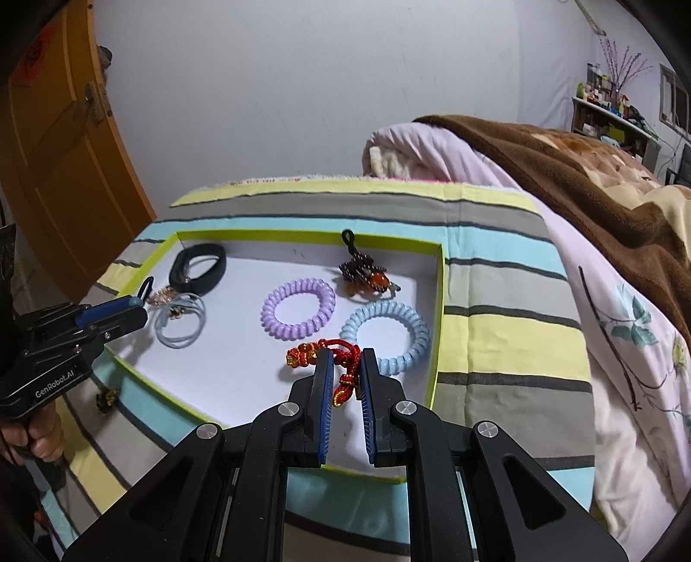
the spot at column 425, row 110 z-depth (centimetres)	106.6
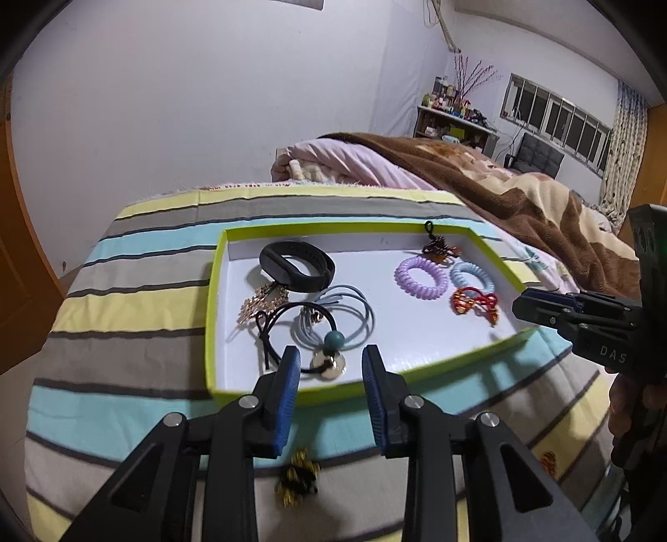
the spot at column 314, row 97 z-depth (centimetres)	116.0
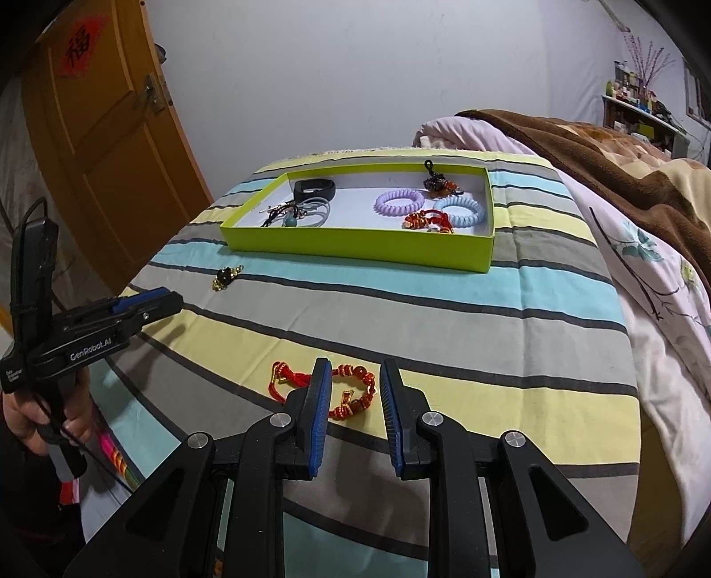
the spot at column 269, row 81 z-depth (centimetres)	92.9
